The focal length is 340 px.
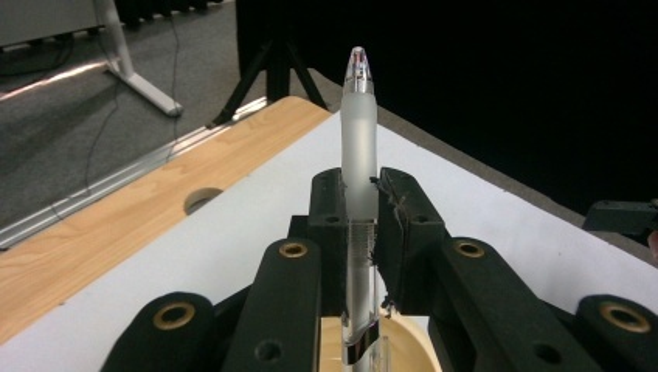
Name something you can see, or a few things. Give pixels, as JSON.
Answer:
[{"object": "clear pen", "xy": [359, 140]}]

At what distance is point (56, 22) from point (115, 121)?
400 mm

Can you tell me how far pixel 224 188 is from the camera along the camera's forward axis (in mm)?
394

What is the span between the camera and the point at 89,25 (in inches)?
52.95

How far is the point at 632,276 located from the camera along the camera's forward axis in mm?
362

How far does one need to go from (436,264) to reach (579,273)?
0.38 meters

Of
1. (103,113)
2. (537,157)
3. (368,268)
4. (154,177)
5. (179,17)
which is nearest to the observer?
(368,268)

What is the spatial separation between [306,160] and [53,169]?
3.791ft

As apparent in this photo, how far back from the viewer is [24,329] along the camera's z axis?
0.25 meters

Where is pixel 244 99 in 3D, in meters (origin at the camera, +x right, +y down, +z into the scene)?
(-0.392, -0.403, 1.560)

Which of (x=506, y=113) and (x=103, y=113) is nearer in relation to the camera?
(x=506, y=113)

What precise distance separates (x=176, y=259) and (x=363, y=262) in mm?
261

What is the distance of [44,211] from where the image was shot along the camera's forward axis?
1.02 m

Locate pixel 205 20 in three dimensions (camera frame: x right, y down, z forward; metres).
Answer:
(-0.765, -1.030, 2.077)

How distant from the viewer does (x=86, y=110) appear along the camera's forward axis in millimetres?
1359

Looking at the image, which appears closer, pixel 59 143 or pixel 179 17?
pixel 59 143

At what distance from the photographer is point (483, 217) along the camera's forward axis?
0.39 metres

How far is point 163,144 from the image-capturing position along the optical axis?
4.240ft
